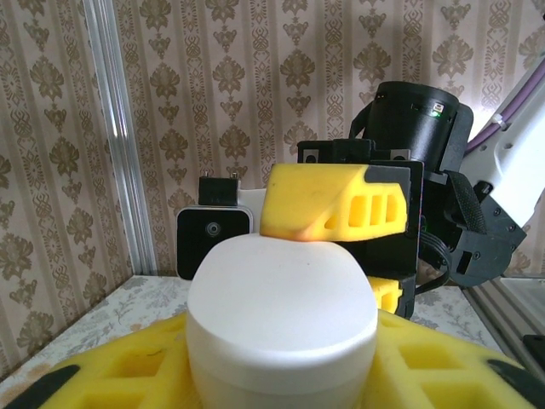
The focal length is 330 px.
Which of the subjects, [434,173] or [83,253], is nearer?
[434,173]

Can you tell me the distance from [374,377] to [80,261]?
0.706 m

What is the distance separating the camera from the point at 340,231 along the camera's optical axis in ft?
0.329

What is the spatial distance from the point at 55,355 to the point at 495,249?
61.1cm

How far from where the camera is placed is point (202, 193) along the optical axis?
19.4 centimetres

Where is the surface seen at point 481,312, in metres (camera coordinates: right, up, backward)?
(0.350, -0.182, -0.558)

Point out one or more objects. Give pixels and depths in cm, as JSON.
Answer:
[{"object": "case", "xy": [281, 315], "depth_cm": 6.1}]

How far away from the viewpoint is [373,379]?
63mm

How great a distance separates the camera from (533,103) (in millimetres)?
255

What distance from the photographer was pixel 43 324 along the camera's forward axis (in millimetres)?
557

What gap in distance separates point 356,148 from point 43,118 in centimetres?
60.6

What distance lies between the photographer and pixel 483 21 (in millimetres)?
574

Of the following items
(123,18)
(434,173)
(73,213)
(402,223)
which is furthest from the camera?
(123,18)

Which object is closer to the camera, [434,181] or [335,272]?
[335,272]

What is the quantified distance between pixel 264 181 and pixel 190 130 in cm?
19.4

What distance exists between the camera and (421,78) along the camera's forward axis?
0.613 m

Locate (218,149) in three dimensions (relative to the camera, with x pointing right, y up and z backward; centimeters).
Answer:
(-12.3, 12.0, -71.7)

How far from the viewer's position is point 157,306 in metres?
0.639
